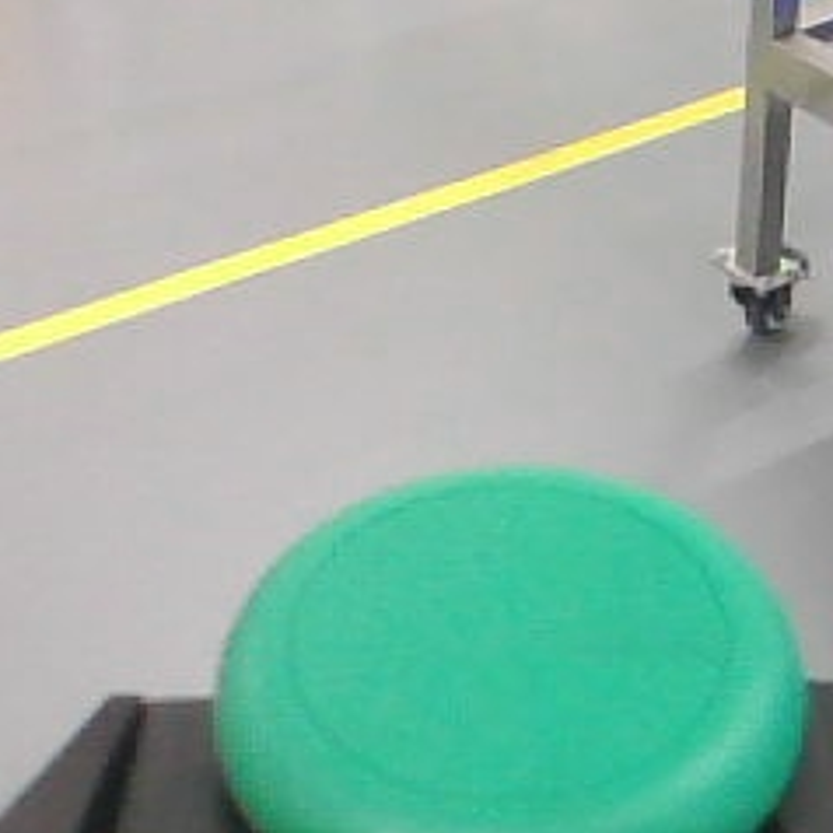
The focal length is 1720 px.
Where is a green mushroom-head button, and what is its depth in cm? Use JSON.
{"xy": [512, 687], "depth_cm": 10.3}
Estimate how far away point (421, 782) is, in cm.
9.6
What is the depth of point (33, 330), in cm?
201.9
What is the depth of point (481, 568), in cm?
11.1
